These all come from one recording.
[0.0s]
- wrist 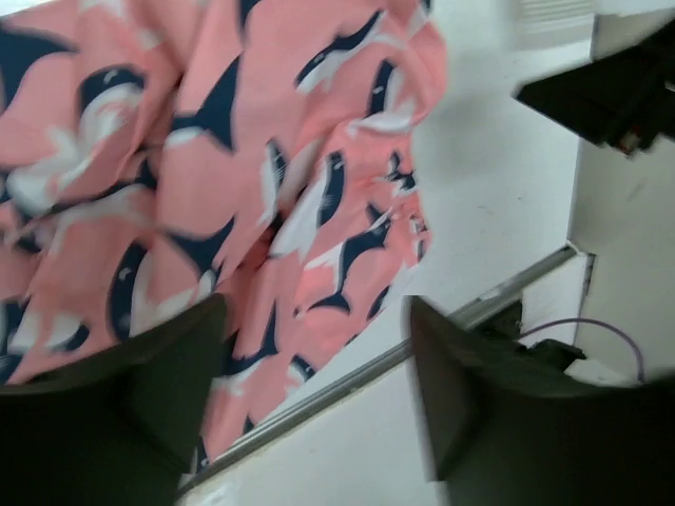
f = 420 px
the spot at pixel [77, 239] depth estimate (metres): 0.292
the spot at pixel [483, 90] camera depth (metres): 0.481
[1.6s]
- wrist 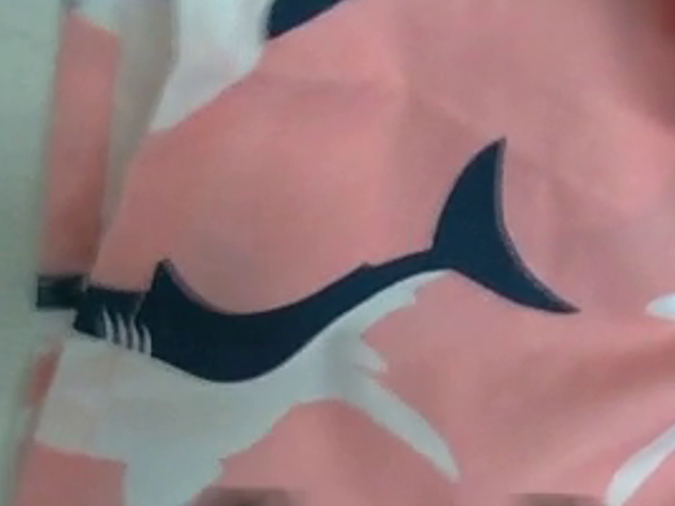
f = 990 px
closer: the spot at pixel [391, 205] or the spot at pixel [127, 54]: spot at pixel [127, 54]
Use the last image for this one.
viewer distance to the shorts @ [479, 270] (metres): 0.225
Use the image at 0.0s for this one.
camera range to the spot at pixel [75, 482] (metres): 0.065
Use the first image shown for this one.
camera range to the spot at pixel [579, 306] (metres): 0.814
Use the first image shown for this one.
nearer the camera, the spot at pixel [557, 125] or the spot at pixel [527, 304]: spot at pixel [557, 125]
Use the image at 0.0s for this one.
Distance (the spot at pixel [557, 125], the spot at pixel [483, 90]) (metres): 0.181
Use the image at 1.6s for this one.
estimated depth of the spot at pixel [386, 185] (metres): 0.208
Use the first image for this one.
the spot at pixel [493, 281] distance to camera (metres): 0.614
